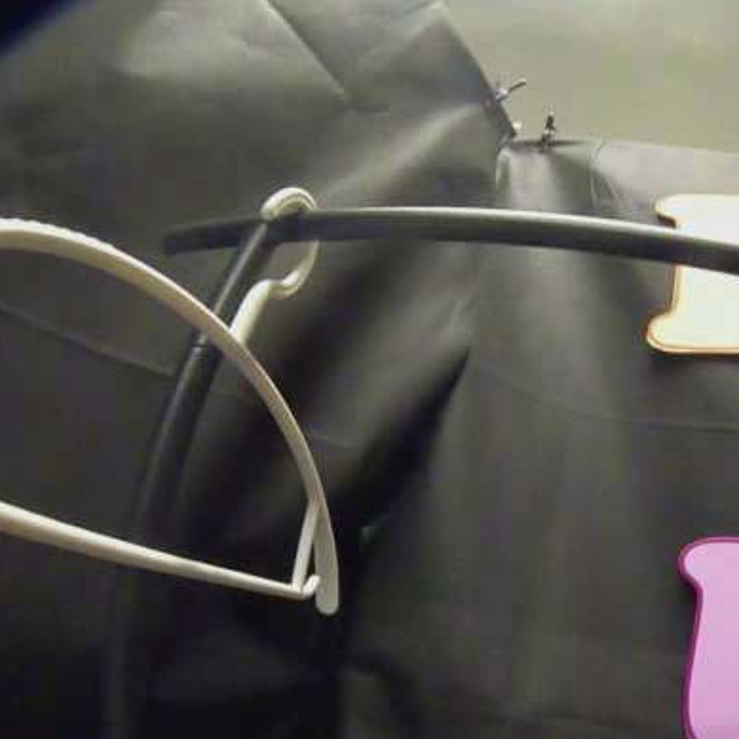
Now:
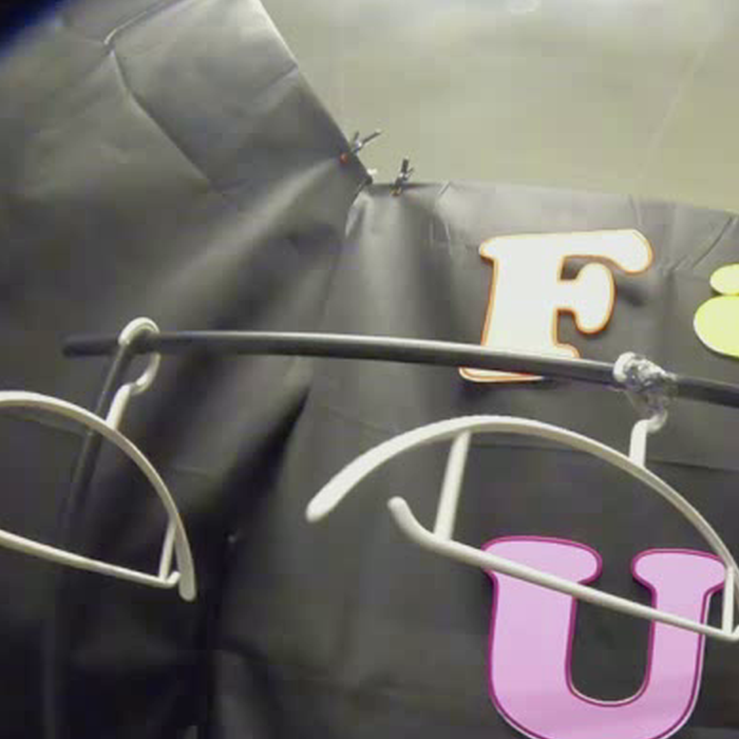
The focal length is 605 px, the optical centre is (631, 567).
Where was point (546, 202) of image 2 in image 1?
[716, 164]
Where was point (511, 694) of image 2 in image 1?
[710, 724]
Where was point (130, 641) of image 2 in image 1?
[234, 658]
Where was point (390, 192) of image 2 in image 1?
[535, 149]
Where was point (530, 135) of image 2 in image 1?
[653, 114]
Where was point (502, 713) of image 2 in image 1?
out of view
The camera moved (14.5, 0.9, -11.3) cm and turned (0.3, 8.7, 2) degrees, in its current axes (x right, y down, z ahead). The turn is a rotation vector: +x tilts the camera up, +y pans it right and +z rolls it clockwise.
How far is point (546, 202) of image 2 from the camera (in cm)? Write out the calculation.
Same point in image 1: (716, 164)
Lens distortion: too large to triangulate
Estimated depth ≈ 87.3 cm
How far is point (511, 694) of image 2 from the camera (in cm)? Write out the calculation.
Same point in image 1: (710, 724)
Lens distortion: too large to triangulate
Estimated depth ≈ 67.8 cm
